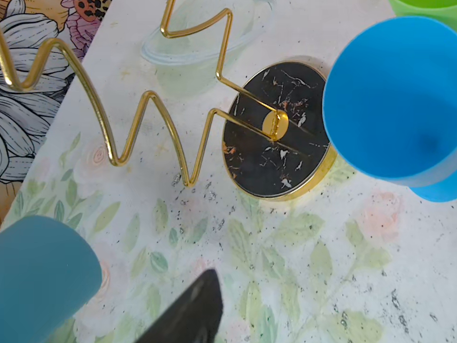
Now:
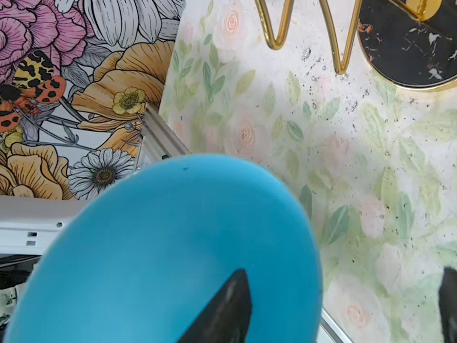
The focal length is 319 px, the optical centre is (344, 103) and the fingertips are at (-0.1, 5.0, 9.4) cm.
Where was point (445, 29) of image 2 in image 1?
[292, 146]
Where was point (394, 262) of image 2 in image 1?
out of view
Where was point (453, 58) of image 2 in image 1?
[299, 168]
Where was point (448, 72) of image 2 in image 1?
[296, 180]
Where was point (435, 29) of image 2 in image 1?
[285, 146]
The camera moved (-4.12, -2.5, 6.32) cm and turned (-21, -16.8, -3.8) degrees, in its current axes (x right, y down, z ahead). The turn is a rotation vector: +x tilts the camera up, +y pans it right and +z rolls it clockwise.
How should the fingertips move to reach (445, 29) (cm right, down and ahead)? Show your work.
Same point in image 1: (292, 146)
Lens distortion: small
With the camera's turn undone = (292, 146) rotated by (21, 16.8, 3.8) degrees = (388, 26)
Shift in x = 388 − 445 = -57 px
Pixels from centre = 388 − 344 = 44 px
Depth = (focal length × move right − pixels from centre × move ahead) ÷ shift = (319 × (-4.12) − 44 × 6.32) ÷ (-57) = (-1314.28 − 278.08) ÷ (-57) = -1592.36 ÷ (-57) = 27.9 cm
Right of the camera ≈ 8.9 cm
Down from the camera ≈ -6.1 cm
Offset = (right, down, depth) − fingertips = (8.9, -6.1, 27.9) − (-0.1, 5.0, 9.4) = (9.0, -11.1, 18.5) cm
Would the fingertips close on that exact spot? no
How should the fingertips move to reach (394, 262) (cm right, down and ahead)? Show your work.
Same point in image 1: out of view, so can't triangulate
Estimated depth ≈ 32.1 cm
Right of the camera ≈ 5.1 cm
Down from the camera ≈ 14.9 cm
Offset = (right, down, depth) − fingertips = (5.1, 14.9, 32.1) − (-0.1, 5.0, 9.4) = (5.2, 9.9, 22.7) cm
Would the fingertips close on that exact spot? no
